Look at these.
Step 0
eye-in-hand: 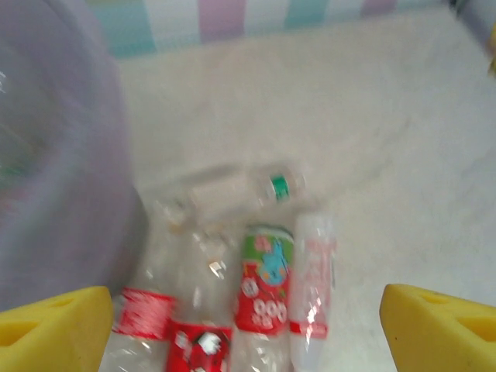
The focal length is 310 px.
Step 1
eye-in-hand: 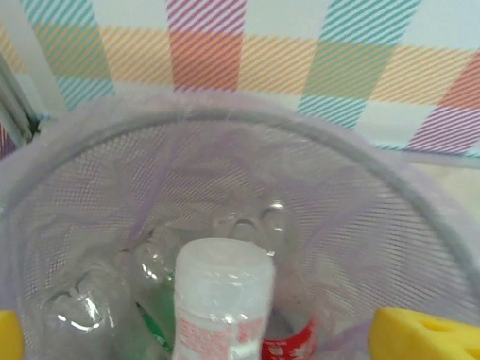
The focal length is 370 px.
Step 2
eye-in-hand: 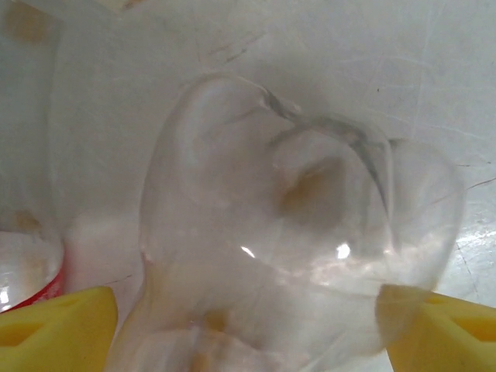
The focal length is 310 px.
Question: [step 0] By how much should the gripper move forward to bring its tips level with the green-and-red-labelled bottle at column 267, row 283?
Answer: 0.191 m

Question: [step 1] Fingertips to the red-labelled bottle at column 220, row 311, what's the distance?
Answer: 0.107 m

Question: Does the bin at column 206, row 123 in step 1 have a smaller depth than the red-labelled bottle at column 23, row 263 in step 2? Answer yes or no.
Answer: no

